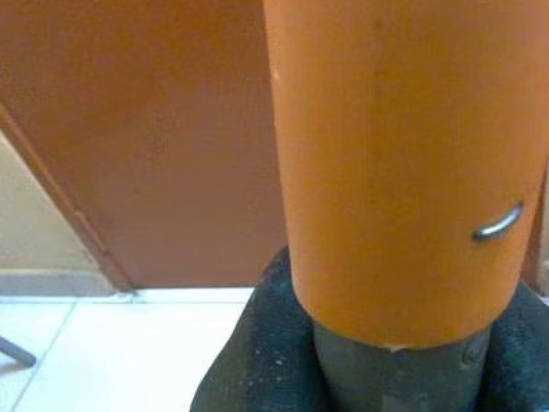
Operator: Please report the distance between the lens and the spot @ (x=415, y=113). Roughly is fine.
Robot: 2 inches
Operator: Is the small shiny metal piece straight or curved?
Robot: The small shiny metal piece is curved.
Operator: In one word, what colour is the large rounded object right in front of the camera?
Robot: Orange
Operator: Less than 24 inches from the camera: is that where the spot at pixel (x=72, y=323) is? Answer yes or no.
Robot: no
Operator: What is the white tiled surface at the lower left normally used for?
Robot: Walking on
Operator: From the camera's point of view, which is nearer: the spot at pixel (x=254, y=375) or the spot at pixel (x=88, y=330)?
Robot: the spot at pixel (x=254, y=375)
